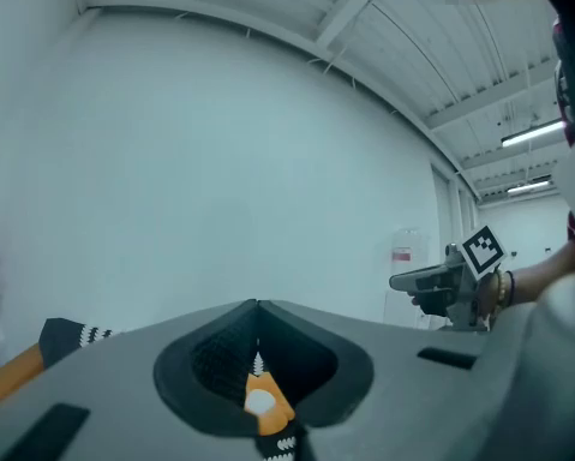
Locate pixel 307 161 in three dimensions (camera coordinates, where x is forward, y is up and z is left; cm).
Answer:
(111.0, 43.4, -13.8)

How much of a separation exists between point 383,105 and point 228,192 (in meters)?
2.141

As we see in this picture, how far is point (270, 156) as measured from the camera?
0.980 meters

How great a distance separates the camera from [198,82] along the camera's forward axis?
2.570ft

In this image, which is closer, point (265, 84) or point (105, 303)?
point (105, 303)

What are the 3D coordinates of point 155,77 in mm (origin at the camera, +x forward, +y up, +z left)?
(651, 881, 723)

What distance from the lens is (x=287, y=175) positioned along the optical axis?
3.358 ft

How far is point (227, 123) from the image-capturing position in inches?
33.93

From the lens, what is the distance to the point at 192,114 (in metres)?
0.765

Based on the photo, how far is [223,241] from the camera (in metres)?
0.817

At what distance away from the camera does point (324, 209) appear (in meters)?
1.139

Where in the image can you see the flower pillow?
(264,399)

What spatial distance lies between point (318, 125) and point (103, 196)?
1379 mm

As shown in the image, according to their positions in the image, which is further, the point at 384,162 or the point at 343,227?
the point at 384,162

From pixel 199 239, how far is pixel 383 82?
222.4cm

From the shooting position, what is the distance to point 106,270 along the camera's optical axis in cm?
54.0

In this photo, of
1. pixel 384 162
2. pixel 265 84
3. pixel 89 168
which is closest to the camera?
pixel 89 168

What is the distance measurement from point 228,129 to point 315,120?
0.662m
